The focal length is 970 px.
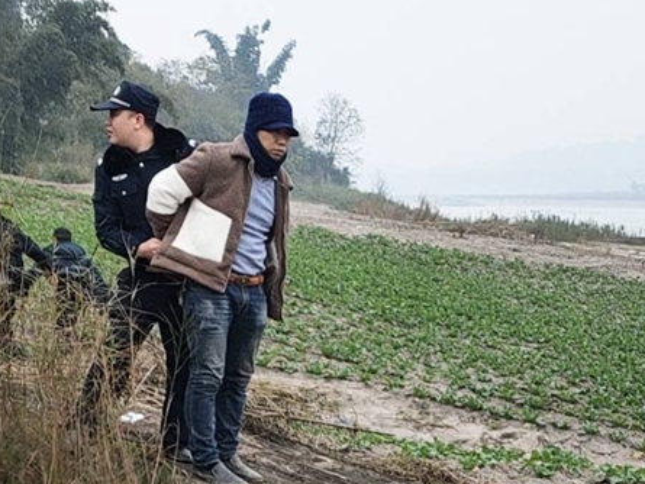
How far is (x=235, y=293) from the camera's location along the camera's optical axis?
3870mm

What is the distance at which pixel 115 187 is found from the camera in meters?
4.01

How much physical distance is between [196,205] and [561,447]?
15.7ft

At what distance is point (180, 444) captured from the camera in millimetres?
4003

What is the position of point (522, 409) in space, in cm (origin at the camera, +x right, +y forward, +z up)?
(175, 853, -147)

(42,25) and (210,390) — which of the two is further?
(42,25)

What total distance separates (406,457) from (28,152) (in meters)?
17.7

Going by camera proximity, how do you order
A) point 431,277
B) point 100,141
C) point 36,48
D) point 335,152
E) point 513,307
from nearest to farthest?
point 513,307 → point 431,277 → point 36,48 → point 100,141 → point 335,152

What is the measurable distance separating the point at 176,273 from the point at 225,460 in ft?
2.77

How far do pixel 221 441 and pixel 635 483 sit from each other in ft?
10.7

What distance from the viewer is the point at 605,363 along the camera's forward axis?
11032 millimetres

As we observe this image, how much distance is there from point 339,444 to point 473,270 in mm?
13741

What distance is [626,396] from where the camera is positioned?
954cm

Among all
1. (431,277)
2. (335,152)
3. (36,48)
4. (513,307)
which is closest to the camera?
(513,307)

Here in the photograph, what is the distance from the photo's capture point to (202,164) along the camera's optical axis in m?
3.81

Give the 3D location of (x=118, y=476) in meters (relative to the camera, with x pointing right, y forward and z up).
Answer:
(-0.64, 3.08, -0.73)

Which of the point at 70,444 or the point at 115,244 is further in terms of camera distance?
the point at 115,244

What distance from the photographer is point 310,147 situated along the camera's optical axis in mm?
63142

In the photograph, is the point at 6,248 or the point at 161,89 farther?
the point at 161,89

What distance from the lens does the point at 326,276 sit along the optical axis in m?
15.0

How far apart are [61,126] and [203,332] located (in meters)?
28.1

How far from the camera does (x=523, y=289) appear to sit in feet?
56.7

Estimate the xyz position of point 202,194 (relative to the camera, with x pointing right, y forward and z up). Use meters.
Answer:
(-0.47, 3.84, 0.19)
